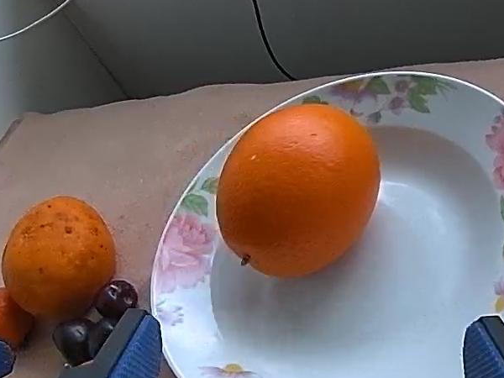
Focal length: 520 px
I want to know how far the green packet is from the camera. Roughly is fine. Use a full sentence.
This image doesn't seem to have a green packet in it.
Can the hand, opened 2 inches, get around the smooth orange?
no
